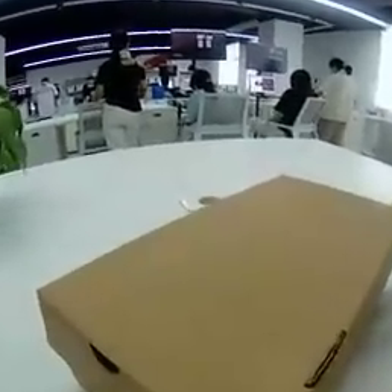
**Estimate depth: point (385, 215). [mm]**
258

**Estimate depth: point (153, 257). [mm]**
187

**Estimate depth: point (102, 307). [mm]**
147

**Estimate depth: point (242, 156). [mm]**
891

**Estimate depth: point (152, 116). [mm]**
2924

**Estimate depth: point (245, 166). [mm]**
777

